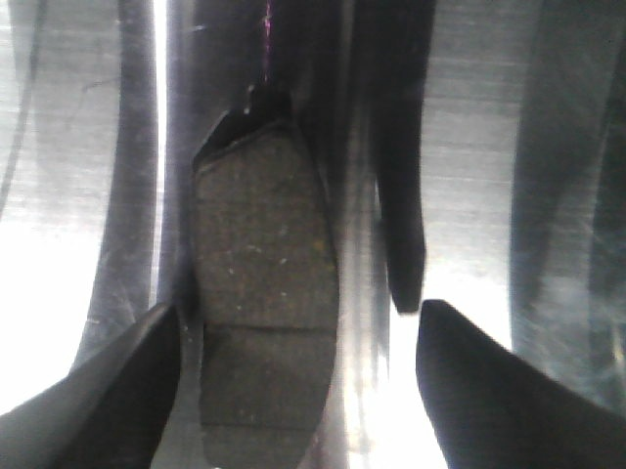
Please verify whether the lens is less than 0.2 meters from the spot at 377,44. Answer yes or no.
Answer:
Yes.
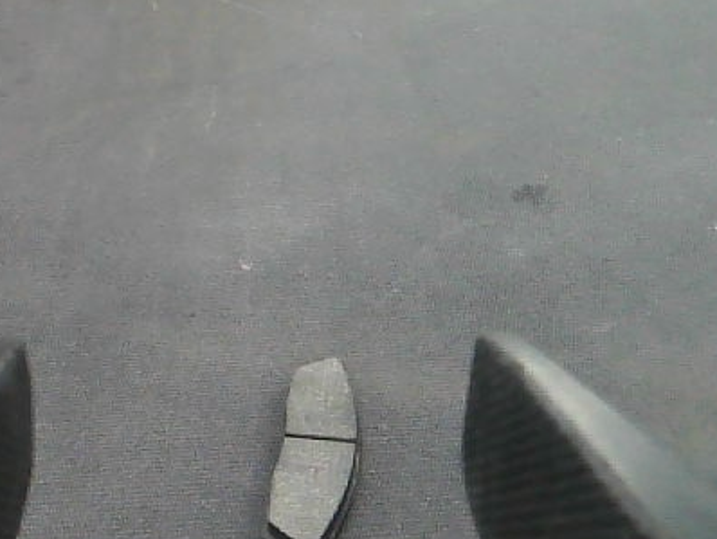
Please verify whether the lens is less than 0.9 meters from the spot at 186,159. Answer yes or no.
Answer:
Yes.
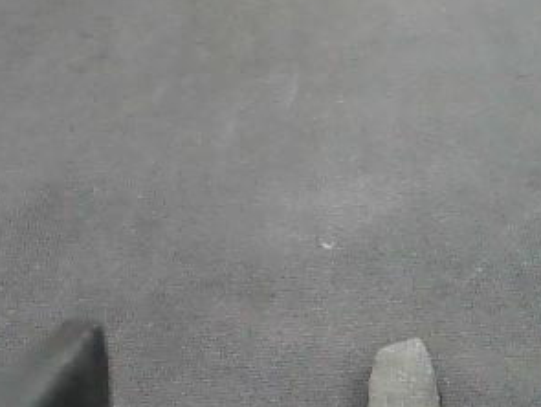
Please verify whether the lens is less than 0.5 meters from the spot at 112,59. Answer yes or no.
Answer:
No.
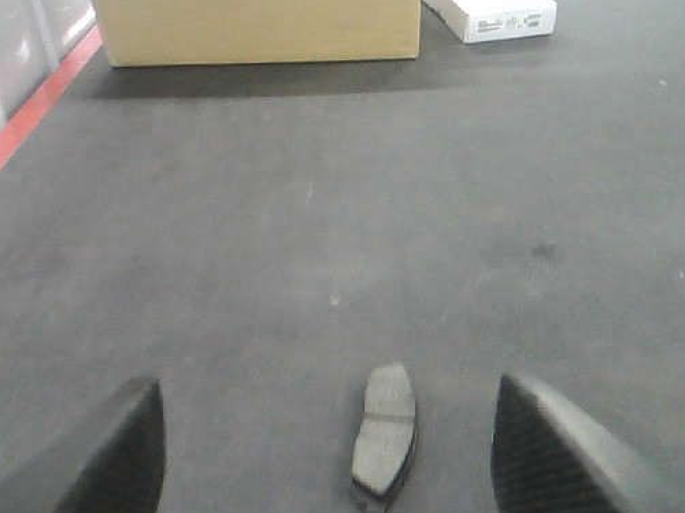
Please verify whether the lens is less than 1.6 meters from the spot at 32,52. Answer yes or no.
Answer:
Yes.
